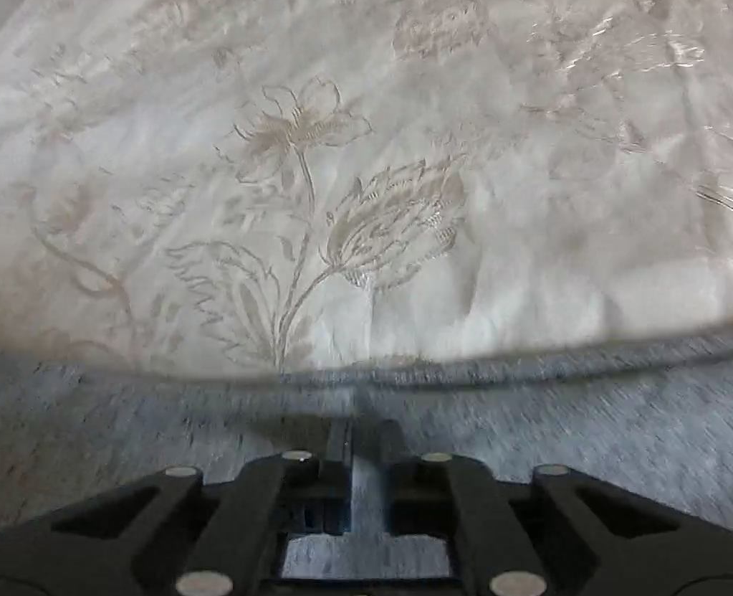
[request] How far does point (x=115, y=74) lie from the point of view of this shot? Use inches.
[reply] approx. 13.1 inches
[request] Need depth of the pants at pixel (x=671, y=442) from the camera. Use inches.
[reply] approx. 5.5 inches
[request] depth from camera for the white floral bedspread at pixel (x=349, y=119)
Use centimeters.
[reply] approx. 23.2 centimeters
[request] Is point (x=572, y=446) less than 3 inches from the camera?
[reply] no
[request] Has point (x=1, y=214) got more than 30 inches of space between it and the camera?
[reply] no
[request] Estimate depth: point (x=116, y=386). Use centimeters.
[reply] approx. 20.1 centimeters
